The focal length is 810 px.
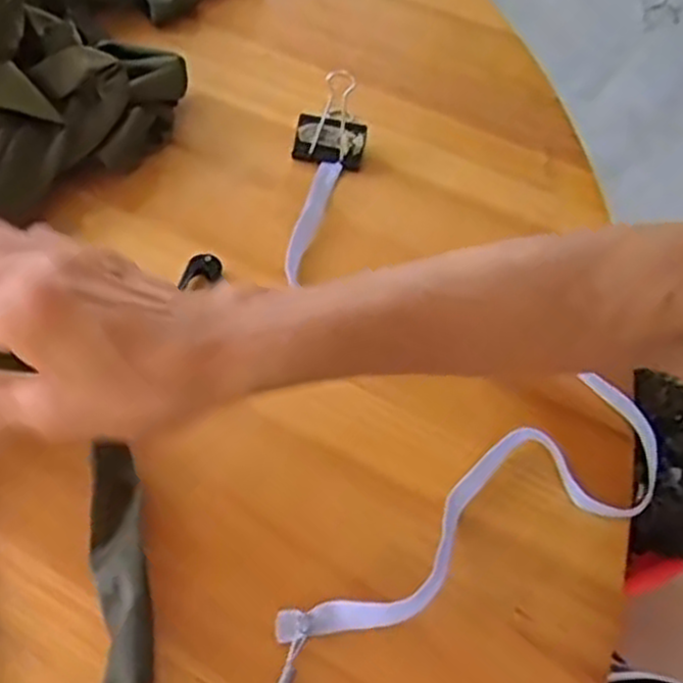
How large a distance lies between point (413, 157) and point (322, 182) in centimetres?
6.2

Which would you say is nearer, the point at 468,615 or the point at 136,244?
the point at 468,615

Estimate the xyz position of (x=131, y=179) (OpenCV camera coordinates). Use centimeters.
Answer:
(-12.4, -9.6, 46.5)

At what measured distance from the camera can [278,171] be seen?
48.1 centimetres

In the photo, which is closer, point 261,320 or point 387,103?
point 261,320

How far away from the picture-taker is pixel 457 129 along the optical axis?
0.516m

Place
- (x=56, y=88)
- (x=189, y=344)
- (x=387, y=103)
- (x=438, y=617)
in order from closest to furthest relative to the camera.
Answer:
1. (x=189, y=344)
2. (x=438, y=617)
3. (x=56, y=88)
4. (x=387, y=103)

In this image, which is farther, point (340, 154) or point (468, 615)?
point (340, 154)

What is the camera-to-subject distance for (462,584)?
0.352 metres

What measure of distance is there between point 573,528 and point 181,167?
0.289 m

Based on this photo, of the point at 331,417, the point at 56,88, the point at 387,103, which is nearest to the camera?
the point at 331,417

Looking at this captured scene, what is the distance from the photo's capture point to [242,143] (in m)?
0.492

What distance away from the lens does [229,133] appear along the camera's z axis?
49.5 centimetres

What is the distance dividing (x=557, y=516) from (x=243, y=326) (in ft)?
0.578

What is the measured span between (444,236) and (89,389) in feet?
0.821

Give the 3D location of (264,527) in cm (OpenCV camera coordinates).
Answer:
(-3.4, 8.1, 35.7)

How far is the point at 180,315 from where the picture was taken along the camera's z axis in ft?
0.943

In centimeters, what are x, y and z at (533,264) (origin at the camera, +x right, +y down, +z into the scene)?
(7.4, -3.0, 32.7)

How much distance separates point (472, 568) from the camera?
35.7cm

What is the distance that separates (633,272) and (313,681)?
0.201 m

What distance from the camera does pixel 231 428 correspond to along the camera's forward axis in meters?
0.375

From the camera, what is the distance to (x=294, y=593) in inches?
13.50

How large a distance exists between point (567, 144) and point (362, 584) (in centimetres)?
30.9
